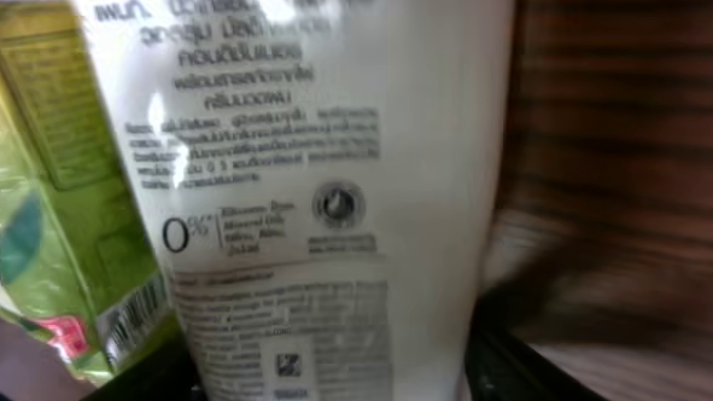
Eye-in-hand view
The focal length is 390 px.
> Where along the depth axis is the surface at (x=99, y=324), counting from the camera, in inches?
2.9 inches, roughly.
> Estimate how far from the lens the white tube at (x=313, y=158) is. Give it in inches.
Depth: 2.3 inches.
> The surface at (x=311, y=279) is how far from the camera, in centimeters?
That's 6.5 centimeters.
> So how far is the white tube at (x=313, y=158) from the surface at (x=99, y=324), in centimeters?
They're about 5.4 centimeters apart.
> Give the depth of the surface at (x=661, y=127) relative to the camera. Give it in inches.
Approximately 2.5 inches.
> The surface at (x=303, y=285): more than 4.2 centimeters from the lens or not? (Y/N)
Y
